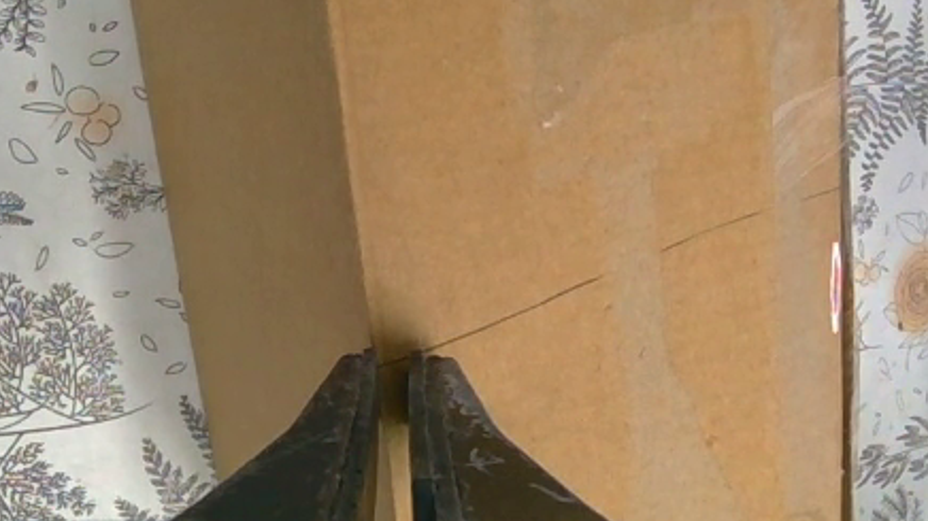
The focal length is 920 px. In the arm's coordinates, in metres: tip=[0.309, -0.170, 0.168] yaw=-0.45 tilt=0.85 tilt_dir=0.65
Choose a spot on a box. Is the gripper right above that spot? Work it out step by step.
Box: at (490, 15)
Going straight down, the gripper lands at: (277, 307)
Offset right in the picture ≈ 0.016 m
Offset up in the picture ≈ 0.057 m
Picture right, in the arm's axes = (cos(yaw), sin(yaw)) = (cos(-0.45), sin(-0.45)) = (0.900, -0.435)
Picture up, in the arm's axes = (-sin(yaw), cos(yaw)) = (0.435, 0.900)
Move = offset right × picture right + offset up × picture up = 0.016 × (0.900, -0.435) + 0.057 × (0.435, 0.900) = (0.039, 0.044) m
Goal = tip + move = (0.309, -0.170) + (0.039, 0.044) = (0.348, -0.126) m
Length of the move = √(0.039² + 0.044²) = 0.059 m
Lined up (within 0.02 m)? 0.059 ≥ 0.02, so no
